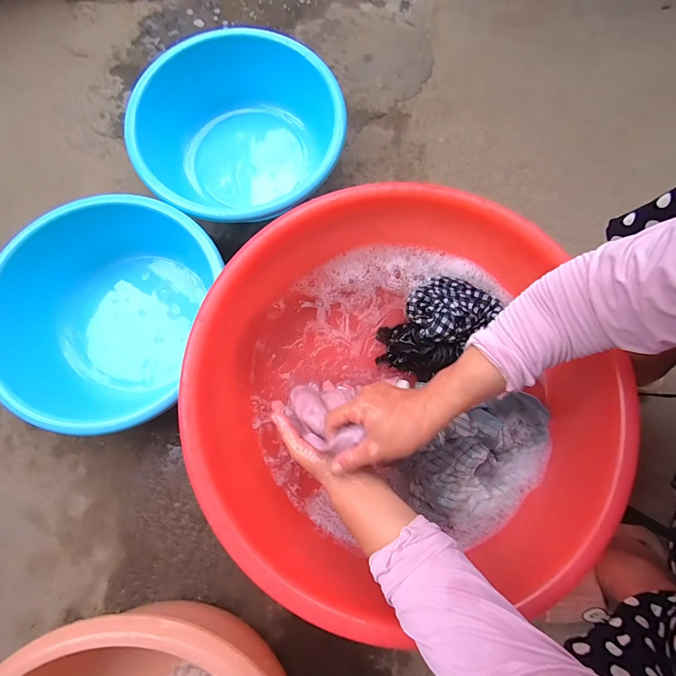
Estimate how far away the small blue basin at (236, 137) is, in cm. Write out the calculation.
Endpoints: (124, 124), (347, 124)
True span: about 38.8 cm
Span in pixels = 347 - 124 = 223 px
Focal length: about 350 px
Depth = focal length * true span / span in pixels = 350 * 38.8 / 223 = 60.9 cm
